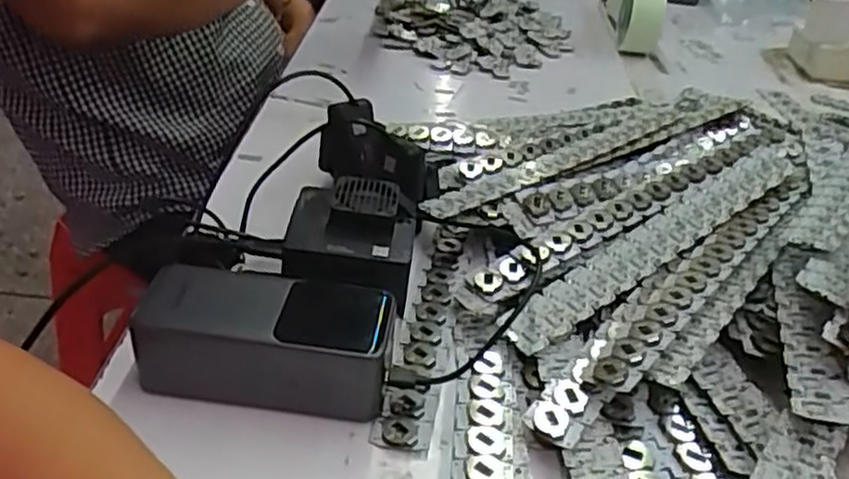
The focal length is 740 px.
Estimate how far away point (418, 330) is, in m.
0.43
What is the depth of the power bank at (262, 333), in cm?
39.4
